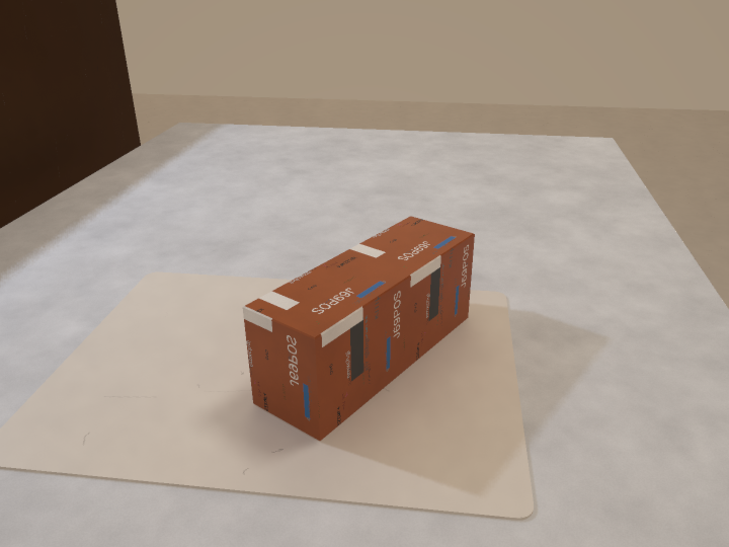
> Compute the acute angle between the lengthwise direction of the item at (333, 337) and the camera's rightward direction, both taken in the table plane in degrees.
52
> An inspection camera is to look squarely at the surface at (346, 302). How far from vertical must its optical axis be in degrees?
0
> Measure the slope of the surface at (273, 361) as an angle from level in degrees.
90
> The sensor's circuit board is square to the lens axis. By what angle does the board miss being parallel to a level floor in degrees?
63
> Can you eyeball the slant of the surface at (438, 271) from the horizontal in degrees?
90
